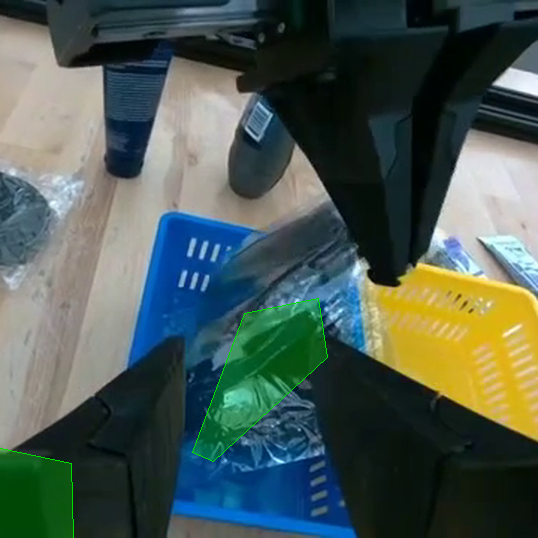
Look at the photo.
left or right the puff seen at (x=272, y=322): right
